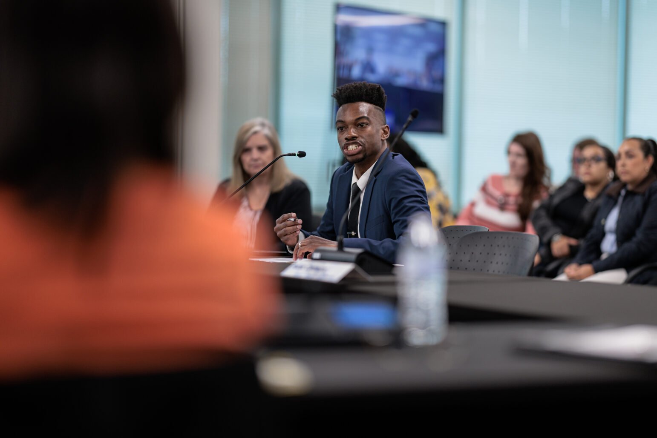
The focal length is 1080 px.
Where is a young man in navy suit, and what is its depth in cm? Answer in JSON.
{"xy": [352, 178], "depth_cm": 352.4}
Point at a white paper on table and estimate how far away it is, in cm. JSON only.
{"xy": [275, 260], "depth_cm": 308.5}
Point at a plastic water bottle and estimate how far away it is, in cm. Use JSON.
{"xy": [422, 284], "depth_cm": 191.8}
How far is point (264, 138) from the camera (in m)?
4.602
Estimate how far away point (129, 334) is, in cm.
172.5
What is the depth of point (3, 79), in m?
1.630
